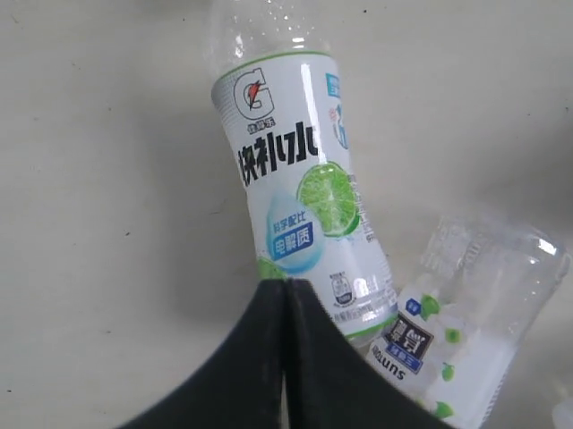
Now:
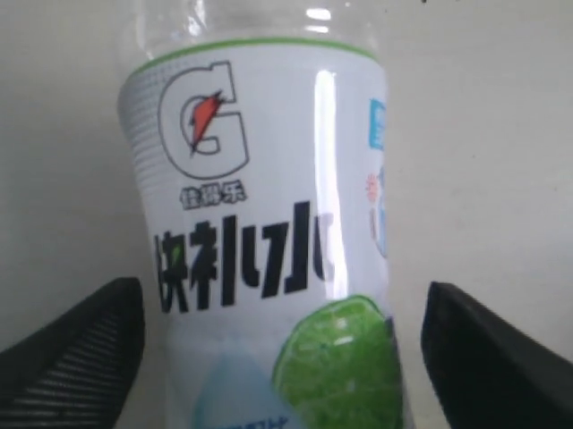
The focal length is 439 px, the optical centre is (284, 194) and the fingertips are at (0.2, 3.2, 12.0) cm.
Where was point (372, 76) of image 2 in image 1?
[326, 63]
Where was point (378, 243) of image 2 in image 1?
[339, 140]
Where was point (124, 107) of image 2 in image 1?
[215, 96]
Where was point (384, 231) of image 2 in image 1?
[344, 136]
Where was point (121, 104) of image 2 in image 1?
[213, 95]
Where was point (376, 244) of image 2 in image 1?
[338, 140]
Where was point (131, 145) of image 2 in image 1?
[220, 113]
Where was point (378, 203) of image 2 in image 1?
[337, 122]
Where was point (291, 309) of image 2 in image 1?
[301, 168]
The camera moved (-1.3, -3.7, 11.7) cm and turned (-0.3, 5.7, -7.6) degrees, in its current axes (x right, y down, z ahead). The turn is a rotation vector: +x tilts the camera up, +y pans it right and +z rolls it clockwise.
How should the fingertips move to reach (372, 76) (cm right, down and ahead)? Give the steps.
In image 1: (326, 63)
Lens distortion: small
With the camera's turn undone = (326, 63) rotated by (0.3, -5.7, 7.6) degrees = (299, 65)
Parallax in x = 299 - 372 = -73 px
Pixels from centre = 299 - 284 = 15 px
Depth = (focal length × move right - pixels from centre × move ahead) / parallax = (439 × (-1.3) - 15 × 11.7) / (-73) = (-570.7 - 175.5) / (-73) = -746.2 / (-73) = 10.2 cm
Right of the camera = (x - centre x) × depth / focal length = (372 - 284) × 10.2 / 439 = 2.0 cm
Down from the camera = (y - centre y) × depth / focal length = (76 - 194) × 10.2 / 439 = -2.7 cm
Offset = (right, down, depth) - fingertips = (2.0, -2.7, 10.2) - (0.2, 3.2, 12.0) = (1.8, -5.9, -1.8) cm
If I closed now, would that point be between the fingertips? no
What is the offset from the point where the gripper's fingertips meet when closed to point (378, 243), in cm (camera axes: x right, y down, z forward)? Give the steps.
In image 1: (339, 140)
Lens distortion: small
With the camera's turn undone = (339, 140) rotated by (0.3, -5.7, 7.6) degrees = (302, 143)
Parallax in y = 143 - 243 = -100 px
Pixels from centre = 143 - 194 = -51 px
Depth = (focal length × move down - pixels from centre × move ahead) / parallax = (439 × (-3.7) - (-51) × 11.7) / (-100) = (-1624.3 - (-596.7)) / (-100) = -1027.6 / (-100) = 10.3 cm
Right of the camera = (x - centre x) × depth / focal length = (378 - 284) × 10.3 / 439 = 2.2 cm
Down from the camera = (y - centre y) × depth / focal length = (243 - 194) × 10.3 / 439 = 1.1 cm
Offset = (right, down, depth) - fingertips = (2.2, 1.1, 10.3) - (0.2, 3.2, 12.0) = (2.0, -2.1, -1.7) cm
If I closed now, would that point be between the fingertips? no
